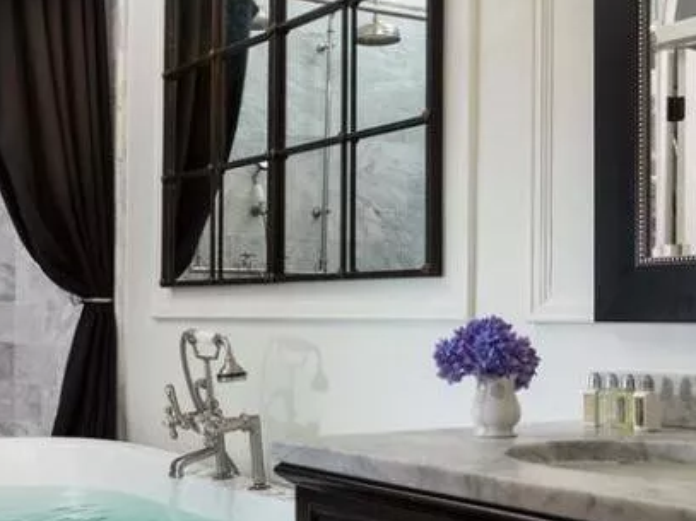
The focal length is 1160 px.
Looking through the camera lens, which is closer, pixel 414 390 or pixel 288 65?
pixel 414 390

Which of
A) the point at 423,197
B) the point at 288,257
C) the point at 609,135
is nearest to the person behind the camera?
the point at 609,135

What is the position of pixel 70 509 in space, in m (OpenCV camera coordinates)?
(-0.76, 0.69, 3.09)

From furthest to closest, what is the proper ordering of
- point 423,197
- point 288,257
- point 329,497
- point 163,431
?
point 163,431, point 288,257, point 423,197, point 329,497

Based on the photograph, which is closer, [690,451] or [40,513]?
[690,451]

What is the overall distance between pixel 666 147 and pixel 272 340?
133 centimetres

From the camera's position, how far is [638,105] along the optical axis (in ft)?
6.43

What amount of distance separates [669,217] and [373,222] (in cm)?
84

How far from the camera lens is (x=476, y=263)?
233cm

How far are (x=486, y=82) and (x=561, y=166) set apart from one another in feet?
0.92

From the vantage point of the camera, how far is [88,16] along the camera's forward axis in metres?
3.72

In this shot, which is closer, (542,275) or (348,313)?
(542,275)

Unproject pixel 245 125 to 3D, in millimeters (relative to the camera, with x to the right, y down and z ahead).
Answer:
(-280, -368, 3151)

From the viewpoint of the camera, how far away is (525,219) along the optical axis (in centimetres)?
222

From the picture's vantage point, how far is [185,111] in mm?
3437

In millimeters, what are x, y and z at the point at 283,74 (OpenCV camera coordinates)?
(-169, -480, 3000)

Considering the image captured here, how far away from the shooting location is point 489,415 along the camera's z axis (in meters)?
1.76

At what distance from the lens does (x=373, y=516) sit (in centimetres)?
148

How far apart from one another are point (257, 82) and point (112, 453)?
1115 mm

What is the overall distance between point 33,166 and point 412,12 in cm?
156

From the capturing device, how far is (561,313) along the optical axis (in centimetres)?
211

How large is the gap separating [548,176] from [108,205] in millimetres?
1964

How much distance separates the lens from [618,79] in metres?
2.00
